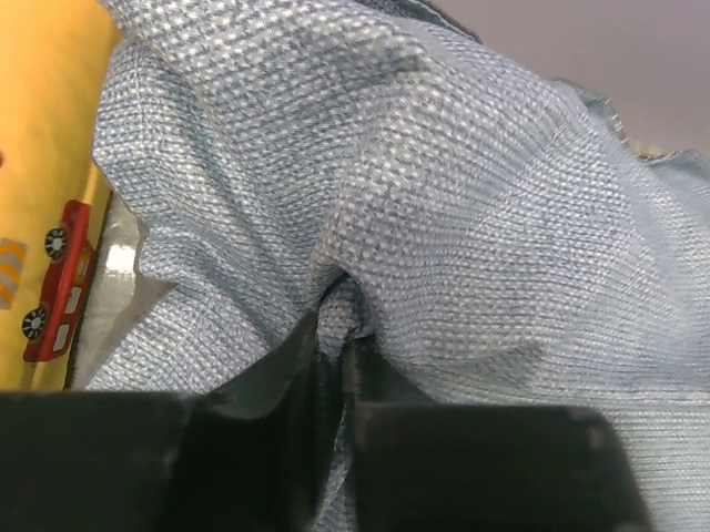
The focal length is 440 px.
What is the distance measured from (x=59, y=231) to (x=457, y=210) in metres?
0.26

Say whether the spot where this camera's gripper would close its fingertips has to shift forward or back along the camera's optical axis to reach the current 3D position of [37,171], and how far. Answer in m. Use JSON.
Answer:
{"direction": "forward", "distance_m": 0.098}

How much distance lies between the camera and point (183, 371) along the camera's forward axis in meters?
0.14

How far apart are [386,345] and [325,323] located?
0.02 m

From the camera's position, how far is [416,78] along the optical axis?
0.11 meters

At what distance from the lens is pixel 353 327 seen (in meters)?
0.13

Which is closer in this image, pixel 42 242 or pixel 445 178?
pixel 445 178

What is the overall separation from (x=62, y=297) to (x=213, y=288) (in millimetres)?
183

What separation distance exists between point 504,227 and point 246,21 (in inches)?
3.62

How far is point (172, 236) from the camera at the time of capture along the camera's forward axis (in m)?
0.15

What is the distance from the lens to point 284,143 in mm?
128

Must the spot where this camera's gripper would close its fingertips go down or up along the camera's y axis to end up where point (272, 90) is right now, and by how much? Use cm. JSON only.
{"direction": "up", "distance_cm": 6.6}

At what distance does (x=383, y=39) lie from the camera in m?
0.11

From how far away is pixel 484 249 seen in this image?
132 mm

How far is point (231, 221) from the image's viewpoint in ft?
0.48

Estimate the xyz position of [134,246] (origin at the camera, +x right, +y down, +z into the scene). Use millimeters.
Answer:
(-162, -16, 320)

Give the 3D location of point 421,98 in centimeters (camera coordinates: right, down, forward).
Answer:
(1.7, -4.4, 11.0)

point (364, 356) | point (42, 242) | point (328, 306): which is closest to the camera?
point (364, 356)

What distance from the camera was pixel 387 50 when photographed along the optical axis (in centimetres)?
11.0

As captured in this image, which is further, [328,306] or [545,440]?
[328,306]

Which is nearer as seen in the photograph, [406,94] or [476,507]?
[476,507]

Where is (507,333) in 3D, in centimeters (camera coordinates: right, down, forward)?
(4.8, 2.0, 13.6)

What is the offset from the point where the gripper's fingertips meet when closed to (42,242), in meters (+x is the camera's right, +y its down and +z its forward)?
(-0.179, -0.034, 0.106)

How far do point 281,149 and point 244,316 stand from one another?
0.201 feet

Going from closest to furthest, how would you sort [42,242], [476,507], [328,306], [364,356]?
1. [476,507]
2. [364,356]
3. [328,306]
4. [42,242]

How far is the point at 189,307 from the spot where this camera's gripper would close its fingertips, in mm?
52

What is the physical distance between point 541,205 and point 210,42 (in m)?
0.11
